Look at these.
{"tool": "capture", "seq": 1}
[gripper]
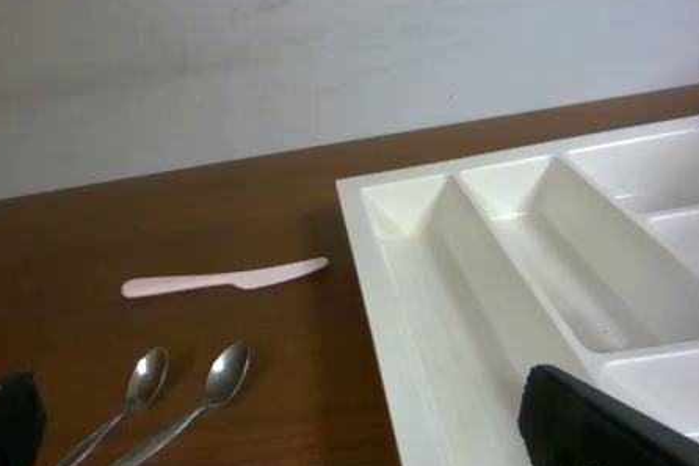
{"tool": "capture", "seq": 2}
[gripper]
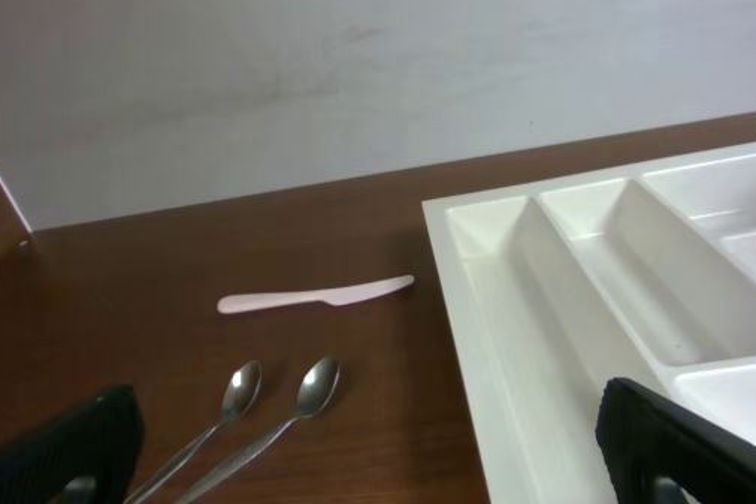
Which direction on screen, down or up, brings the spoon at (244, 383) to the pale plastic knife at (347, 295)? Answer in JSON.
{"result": "up"}
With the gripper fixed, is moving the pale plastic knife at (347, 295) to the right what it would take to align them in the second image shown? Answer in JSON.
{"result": true}
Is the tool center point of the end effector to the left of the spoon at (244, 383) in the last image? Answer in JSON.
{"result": false}
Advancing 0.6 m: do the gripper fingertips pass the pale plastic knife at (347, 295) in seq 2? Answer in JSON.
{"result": true}
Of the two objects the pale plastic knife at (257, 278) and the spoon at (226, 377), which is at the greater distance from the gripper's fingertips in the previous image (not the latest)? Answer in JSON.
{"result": "pale plastic knife"}
